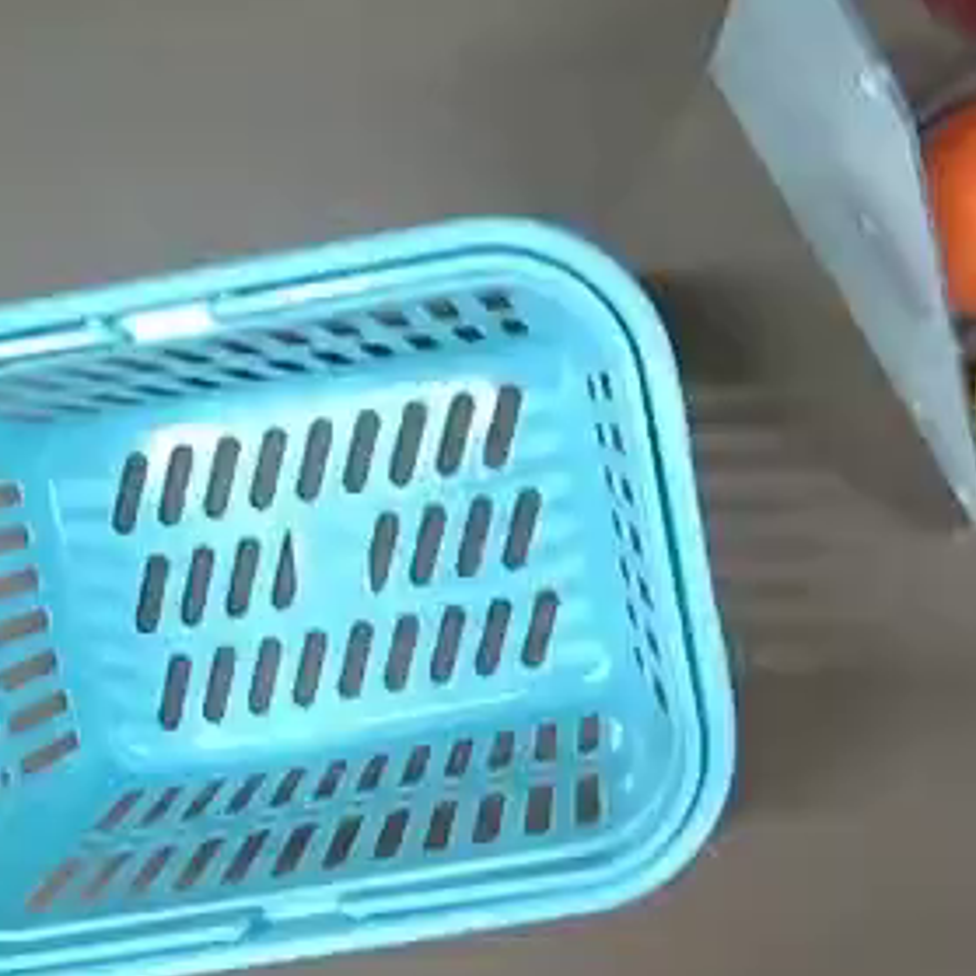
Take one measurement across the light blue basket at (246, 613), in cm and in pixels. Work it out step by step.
True span ≈ 23.1 cm
Opposite edges: (166, 277), (293, 958)
Apparent span = √((293 - 166)² + (958 - 277)²) = 693 px
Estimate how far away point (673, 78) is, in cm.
59.4
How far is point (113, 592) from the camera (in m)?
0.63
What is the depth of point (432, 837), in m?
0.51
